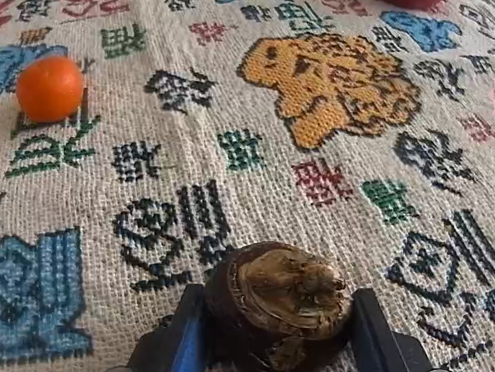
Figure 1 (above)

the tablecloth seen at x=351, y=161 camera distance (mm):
172
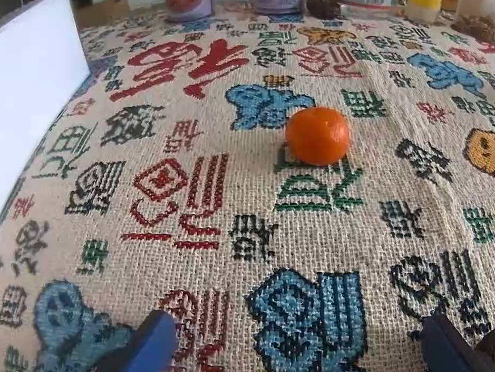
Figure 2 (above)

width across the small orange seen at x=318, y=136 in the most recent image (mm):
33
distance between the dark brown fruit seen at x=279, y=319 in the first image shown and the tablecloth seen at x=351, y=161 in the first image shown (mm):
88
